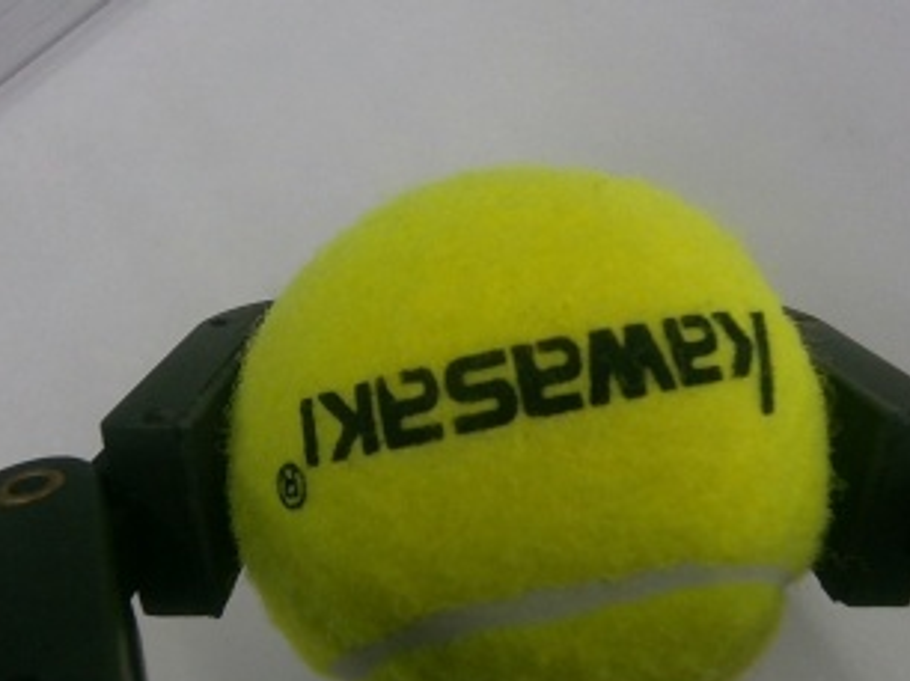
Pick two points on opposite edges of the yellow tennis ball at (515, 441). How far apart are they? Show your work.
True size ≈ 6.4 cm
Edge pixels: (230, 441), (825, 441)
Size in the image = 825 − 230 = 595 px
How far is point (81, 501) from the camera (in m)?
0.066
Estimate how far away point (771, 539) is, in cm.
6.1
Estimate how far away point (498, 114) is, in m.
0.151
